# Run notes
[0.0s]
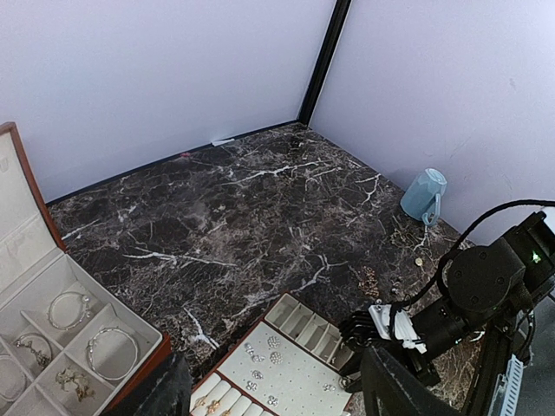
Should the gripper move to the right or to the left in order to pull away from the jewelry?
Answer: right
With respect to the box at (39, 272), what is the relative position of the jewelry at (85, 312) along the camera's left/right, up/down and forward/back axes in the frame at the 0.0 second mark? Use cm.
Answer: right by 4.2 cm; down by 5.5 cm; forward by 3.5 cm
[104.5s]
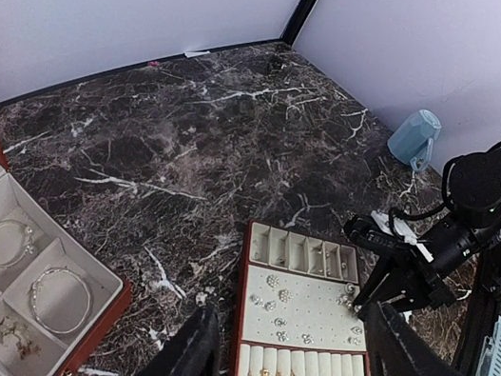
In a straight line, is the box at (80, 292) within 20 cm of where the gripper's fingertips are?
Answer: no
